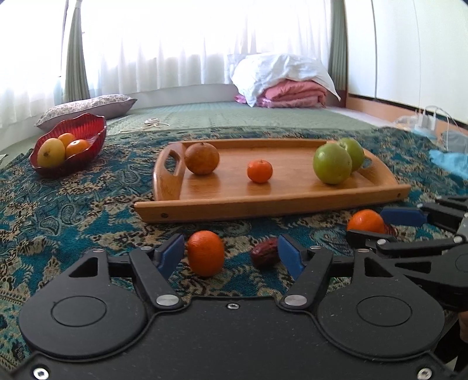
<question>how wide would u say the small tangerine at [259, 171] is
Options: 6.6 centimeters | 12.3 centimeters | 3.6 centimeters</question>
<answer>3.6 centimeters</answer>
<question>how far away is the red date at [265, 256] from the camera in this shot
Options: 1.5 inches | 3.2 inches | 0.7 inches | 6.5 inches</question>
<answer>6.5 inches</answer>
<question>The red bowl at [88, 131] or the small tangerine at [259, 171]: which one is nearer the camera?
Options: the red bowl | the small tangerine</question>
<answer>the small tangerine</answer>
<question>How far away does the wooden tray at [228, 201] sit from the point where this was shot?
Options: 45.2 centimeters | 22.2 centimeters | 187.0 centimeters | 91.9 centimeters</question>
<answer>22.2 centimeters</answer>
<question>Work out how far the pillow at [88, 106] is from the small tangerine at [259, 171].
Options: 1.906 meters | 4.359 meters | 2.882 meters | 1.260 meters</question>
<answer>1.260 meters</answer>
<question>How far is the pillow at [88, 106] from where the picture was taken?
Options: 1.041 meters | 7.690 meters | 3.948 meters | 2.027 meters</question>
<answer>1.041 meters</answer>
